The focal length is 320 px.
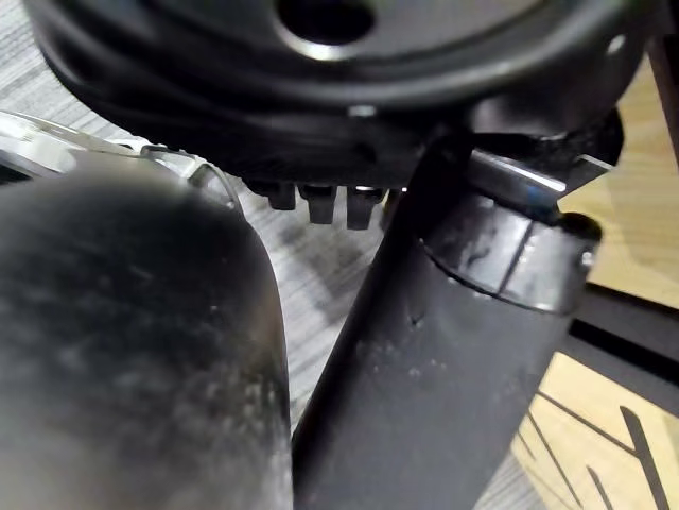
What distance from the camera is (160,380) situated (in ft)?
0.198

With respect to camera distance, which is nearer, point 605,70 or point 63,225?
point 605,70

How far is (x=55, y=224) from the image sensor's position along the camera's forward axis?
6.8 cm

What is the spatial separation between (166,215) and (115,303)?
2.1 centimetres

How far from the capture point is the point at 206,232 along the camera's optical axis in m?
0.097

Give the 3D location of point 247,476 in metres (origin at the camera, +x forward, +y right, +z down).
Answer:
(0.064, -0.021, 0.041)

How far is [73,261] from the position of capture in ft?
0.209

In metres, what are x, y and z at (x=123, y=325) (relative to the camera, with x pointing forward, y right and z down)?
(0.062, -0.045, 0.010)

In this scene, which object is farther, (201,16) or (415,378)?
(415,378)

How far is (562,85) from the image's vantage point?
0.041m

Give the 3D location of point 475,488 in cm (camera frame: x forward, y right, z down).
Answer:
(6.1, 2.4, 4.1)

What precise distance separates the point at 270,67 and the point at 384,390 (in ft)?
0.169

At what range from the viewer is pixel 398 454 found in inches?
2.21

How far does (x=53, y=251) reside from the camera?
2.47 inches

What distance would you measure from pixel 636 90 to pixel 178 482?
8.11 inches

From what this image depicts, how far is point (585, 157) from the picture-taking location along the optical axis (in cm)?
5.1

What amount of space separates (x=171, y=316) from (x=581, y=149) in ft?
0.233

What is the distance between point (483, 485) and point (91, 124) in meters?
0.789

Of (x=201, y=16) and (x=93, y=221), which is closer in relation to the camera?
(x=201, y=16)

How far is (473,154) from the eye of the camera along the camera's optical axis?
2.04 inches

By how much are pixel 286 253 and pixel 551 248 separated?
659 millimetres
